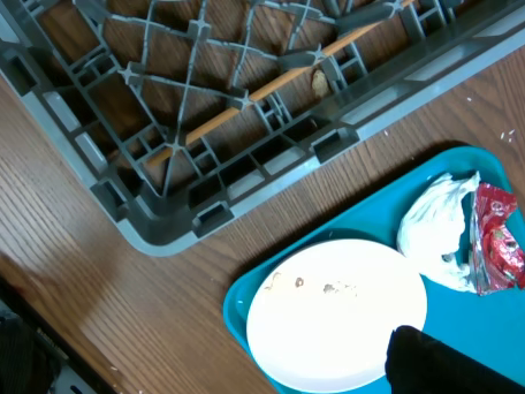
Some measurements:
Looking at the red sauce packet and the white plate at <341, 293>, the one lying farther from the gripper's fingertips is the red sauce packet.
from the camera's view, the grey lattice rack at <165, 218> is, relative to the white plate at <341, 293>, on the left.
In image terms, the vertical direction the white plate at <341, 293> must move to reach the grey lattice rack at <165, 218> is up.
